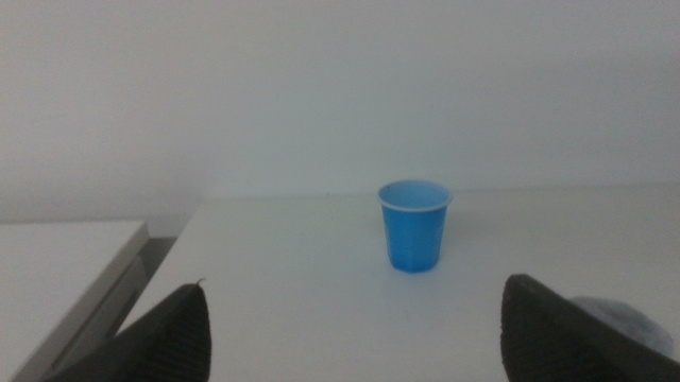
In terms of distance from the camera, by what margin does the spot at pixel x=453, y=236 exceed the mat at pixel x=627, y=317? Answer in m. -> The gap is 0.144 m.
How far back from the spot at pixel x=421, y=348 is the spot at pixel x=617, y=90 along the optical axis? Answer in m. -> About 0.219 m further away.
What distance is the spot at pixel x=515, y=63 from the camera at? Answer in m. -> 0.584 m.
Which is farther away in this picture, the spot at pixel x=490, y=139 or the spot at pixel x=560, y=360? -> My answer is the spot at pixel x=490, y=139.
